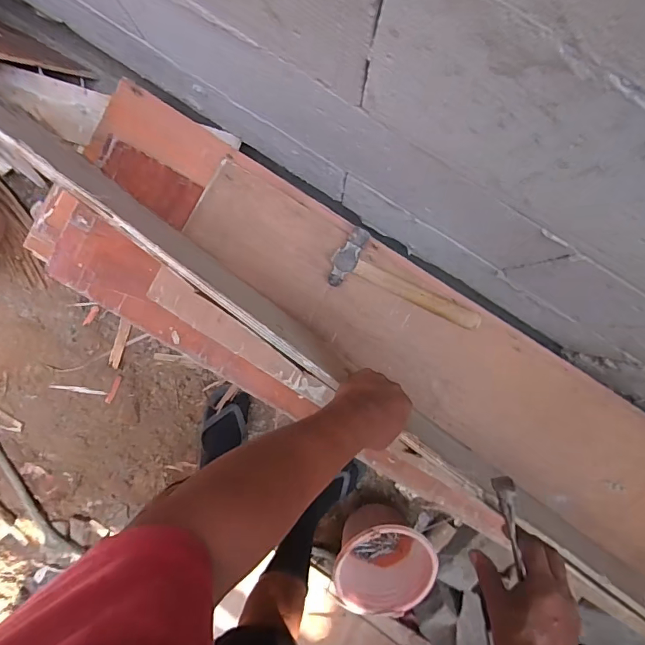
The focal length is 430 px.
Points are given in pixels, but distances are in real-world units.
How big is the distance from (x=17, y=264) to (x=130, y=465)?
0.601m

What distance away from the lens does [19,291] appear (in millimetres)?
1105

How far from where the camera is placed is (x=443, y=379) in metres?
0.830

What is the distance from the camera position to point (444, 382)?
830 mm

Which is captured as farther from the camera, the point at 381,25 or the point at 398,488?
the point at 398,488

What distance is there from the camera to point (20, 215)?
1113mm

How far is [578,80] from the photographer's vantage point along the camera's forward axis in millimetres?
236

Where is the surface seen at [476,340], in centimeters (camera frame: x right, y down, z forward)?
(29.2, 3.5, 81.5)

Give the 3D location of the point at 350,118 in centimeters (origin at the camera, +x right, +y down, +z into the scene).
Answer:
(3.0, -21.8, 46.0)

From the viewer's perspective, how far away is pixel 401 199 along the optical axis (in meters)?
0.601

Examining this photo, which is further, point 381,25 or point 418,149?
point 418,149

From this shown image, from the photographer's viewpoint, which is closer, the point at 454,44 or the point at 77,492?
the point at 454,44

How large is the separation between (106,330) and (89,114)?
0.516 meters

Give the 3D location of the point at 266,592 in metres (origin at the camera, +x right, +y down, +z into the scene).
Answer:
(-0.109, 0.523, 0.830)

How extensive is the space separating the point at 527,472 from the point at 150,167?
37.42 inches

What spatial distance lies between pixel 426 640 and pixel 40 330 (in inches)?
52.36

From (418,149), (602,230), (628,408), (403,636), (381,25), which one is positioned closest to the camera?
(381,25)

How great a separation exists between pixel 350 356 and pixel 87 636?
0.670 meters

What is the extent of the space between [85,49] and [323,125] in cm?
80.2

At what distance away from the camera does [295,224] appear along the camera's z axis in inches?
31.56

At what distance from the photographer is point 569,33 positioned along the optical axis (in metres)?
0.214

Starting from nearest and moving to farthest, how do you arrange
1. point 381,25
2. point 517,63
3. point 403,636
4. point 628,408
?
point 517,63
point 381,25
point 628,408
point 403,636

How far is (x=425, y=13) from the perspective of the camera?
0.256 metres
